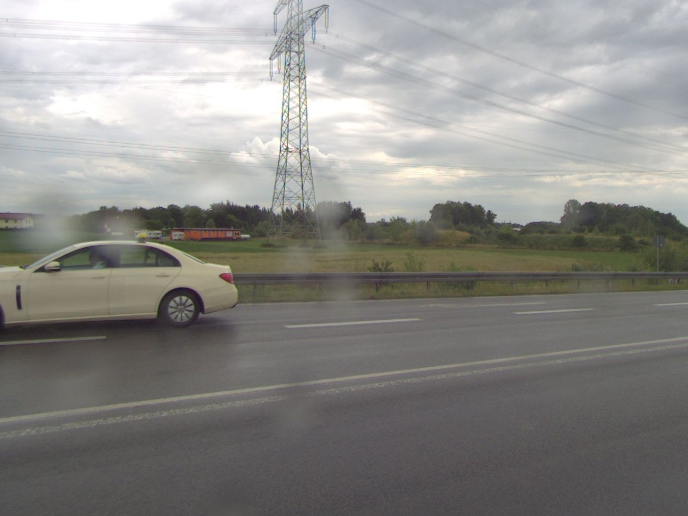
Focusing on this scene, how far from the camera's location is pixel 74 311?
7.98 metres

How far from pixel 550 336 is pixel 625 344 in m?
1.10

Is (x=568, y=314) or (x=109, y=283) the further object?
(x=568, y=314)

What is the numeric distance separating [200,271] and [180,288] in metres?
0.44

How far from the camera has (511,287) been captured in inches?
698

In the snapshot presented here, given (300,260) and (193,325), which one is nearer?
(193,325)

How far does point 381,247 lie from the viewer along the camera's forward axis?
69.0 metres

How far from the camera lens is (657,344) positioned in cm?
786

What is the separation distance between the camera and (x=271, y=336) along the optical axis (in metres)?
9.63

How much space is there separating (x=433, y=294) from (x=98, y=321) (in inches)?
402

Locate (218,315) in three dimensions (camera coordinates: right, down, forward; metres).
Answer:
(-2.30, 1.01, 9.25)

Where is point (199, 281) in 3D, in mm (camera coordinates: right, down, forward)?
(-2556, 407, 8909)

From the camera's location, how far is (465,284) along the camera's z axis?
1724cm

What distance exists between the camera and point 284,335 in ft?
31.9

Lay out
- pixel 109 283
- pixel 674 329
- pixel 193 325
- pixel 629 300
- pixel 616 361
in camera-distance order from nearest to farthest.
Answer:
pixel 616 361, pixel 109 283, pixel 193 325, pixel 674 329, pixel 629 300

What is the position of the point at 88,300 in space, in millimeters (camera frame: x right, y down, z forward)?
(-4080, 656, 8107)

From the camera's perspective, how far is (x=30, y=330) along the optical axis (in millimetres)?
7783

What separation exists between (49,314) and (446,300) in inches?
359

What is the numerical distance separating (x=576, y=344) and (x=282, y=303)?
5.16 m

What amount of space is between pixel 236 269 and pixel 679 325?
8634 mm

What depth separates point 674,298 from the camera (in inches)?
613

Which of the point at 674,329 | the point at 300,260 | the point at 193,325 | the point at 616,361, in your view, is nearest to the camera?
the point at 616,361

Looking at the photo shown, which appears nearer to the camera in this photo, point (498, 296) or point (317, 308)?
point (317, 308)
